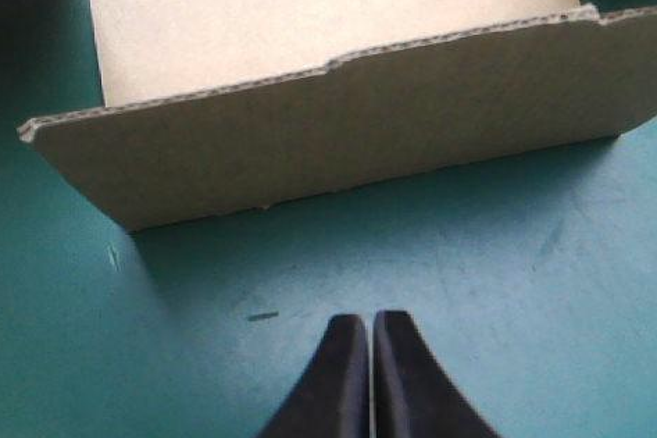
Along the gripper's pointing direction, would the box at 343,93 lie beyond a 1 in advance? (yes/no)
yes
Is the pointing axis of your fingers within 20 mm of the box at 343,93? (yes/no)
no
